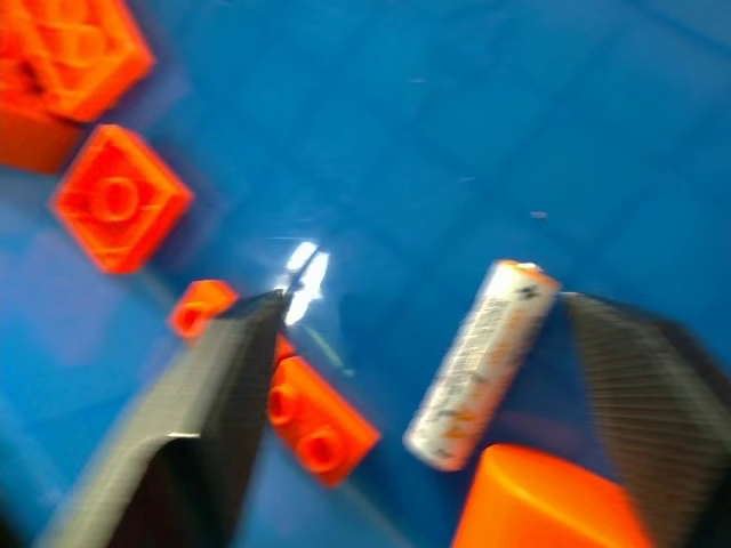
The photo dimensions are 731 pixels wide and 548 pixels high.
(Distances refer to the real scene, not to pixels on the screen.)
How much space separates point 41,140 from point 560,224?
0.516 feet

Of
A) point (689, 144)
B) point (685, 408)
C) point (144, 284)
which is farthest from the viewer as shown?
point (144, 284)

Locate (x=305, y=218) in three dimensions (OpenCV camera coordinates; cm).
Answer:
(-1.5, -1.6, 12.8)

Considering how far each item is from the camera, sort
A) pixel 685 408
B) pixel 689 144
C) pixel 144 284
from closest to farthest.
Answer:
1. pixel 685 408
2. pixel 689 144
3. pixel 144 284

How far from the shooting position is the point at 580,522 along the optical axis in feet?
0.25

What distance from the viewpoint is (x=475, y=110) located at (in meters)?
0.12

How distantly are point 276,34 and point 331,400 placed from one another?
0.10 metres

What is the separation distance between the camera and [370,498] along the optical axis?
0.387 feet

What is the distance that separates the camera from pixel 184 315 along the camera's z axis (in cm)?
12.6

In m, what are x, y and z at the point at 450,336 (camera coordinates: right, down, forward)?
(0.023, 0.016, 0.114)

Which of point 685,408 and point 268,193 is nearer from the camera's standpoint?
point 685,408

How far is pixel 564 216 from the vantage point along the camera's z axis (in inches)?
4.24

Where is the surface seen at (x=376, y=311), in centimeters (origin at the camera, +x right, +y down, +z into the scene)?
(0.4, 1.0, 12.1)

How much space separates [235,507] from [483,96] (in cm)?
10.6

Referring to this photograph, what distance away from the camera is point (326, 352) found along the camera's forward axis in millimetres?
124

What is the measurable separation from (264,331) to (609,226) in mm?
82

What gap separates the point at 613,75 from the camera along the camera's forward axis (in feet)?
0.35

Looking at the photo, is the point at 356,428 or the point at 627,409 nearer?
the point at 627,409

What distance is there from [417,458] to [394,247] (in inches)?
2.17

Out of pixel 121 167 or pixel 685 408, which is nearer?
pixel 685 408

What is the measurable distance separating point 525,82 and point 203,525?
0.12 metres

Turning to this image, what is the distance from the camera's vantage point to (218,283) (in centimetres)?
13.2

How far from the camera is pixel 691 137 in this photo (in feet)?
0.33
